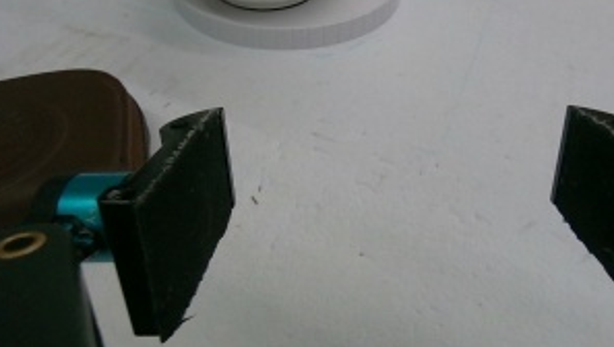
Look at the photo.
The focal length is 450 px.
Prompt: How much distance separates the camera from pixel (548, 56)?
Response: 27.9 cm.

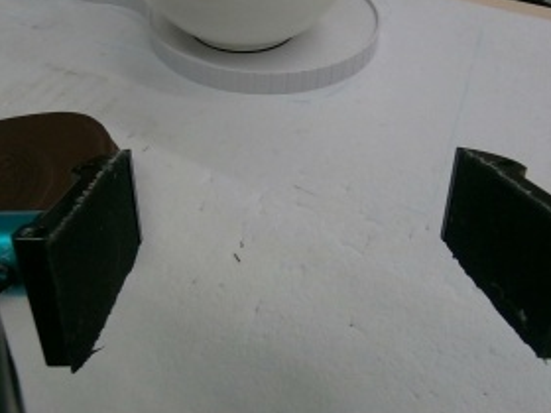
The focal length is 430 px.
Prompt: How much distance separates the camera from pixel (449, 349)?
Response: 16.6 cm.

